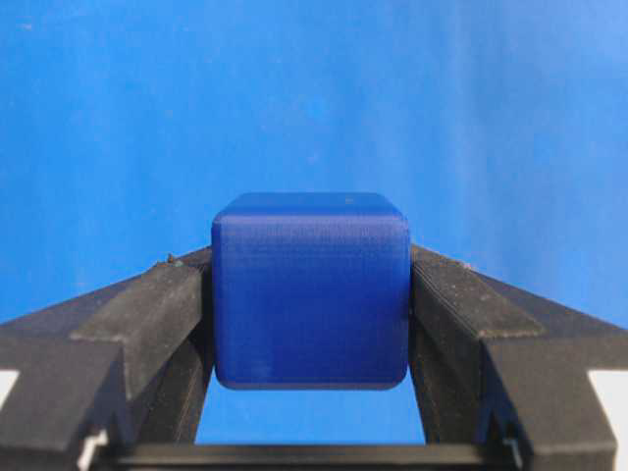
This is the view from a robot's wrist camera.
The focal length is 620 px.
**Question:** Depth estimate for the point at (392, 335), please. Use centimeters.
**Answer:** 13.4 cm

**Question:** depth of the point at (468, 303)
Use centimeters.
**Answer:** 11.0 cm

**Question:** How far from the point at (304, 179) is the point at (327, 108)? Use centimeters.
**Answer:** 4.3 cm

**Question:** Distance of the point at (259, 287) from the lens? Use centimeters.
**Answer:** 13.2 cm

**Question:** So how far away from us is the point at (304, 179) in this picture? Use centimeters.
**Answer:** 36.6 cm

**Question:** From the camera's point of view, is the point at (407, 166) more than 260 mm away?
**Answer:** Yes

